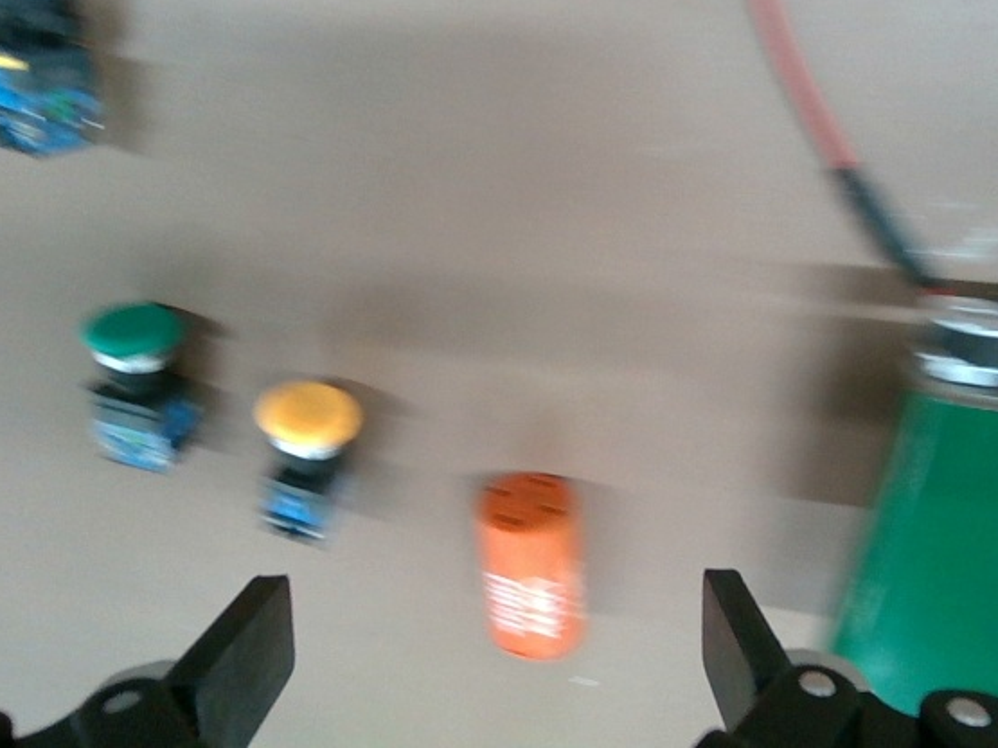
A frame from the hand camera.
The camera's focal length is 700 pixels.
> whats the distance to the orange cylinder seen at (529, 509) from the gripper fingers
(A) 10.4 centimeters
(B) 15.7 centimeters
B
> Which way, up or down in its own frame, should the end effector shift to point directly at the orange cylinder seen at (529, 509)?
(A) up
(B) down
B
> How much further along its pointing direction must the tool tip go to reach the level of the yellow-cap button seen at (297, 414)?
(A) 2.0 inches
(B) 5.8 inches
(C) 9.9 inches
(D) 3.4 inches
B
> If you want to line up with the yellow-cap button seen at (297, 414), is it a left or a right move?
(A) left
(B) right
A
